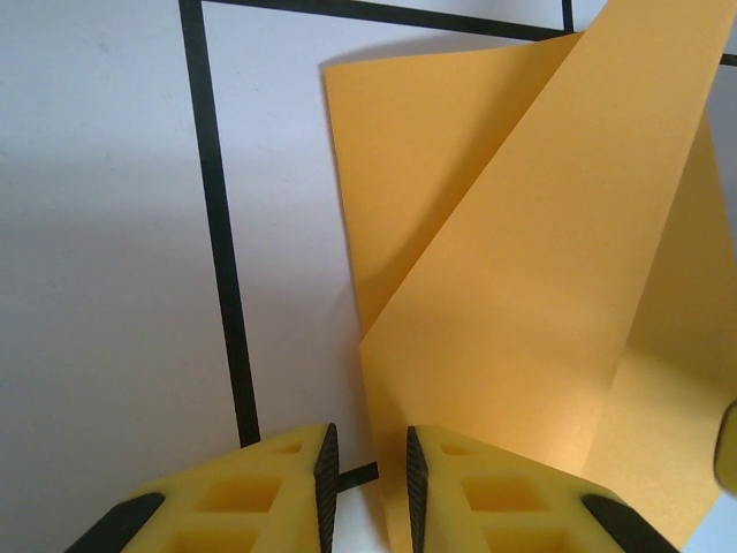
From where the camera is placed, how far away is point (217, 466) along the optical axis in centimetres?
7.3

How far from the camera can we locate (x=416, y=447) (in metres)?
0.081

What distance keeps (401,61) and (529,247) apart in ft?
0.163

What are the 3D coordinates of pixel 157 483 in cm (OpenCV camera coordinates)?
(-3.1, 3.0, 6.7)

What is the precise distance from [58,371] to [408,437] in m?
0.064

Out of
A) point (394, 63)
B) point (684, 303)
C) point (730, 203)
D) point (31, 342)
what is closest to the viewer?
point (31, 342)

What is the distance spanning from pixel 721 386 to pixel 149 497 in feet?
0.443

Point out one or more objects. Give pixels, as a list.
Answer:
- paper (553,287)

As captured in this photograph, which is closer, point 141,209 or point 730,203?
point 141,209

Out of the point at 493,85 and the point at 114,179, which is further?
the point at 493,85

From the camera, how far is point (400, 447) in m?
0.095

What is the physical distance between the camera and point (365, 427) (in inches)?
3.95

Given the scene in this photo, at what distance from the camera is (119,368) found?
79 mm

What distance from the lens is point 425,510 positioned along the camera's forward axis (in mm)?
71

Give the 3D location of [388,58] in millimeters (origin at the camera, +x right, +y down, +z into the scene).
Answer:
(5, -49, 101)

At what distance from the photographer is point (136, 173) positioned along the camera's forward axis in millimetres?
79

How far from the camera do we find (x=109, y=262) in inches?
3.06

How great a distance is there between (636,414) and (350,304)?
0.250 feet
